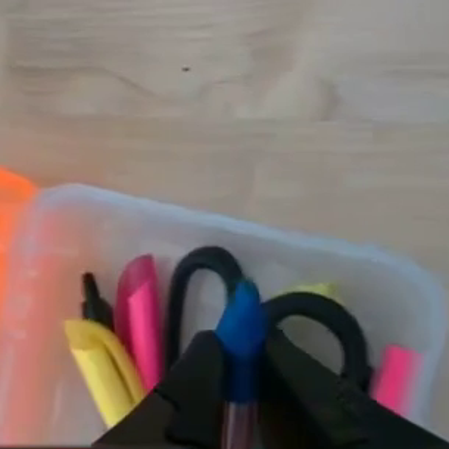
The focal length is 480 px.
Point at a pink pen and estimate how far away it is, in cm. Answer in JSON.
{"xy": [137, 324], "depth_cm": 17.0}
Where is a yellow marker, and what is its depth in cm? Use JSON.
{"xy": [108, 370], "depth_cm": 16.5}
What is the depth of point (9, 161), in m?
0.22
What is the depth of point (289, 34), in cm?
15.9
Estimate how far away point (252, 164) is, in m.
0.16
